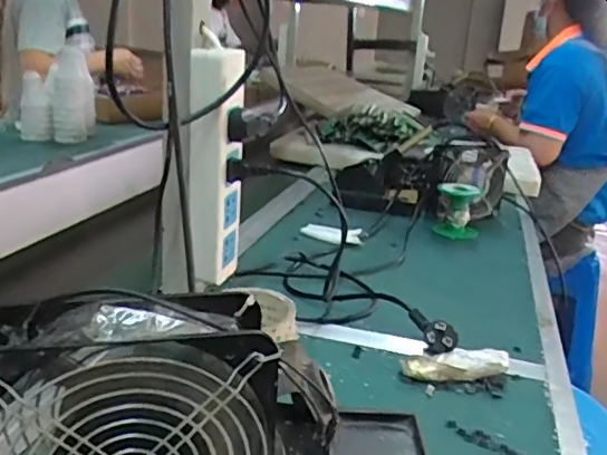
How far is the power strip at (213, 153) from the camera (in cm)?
60.4
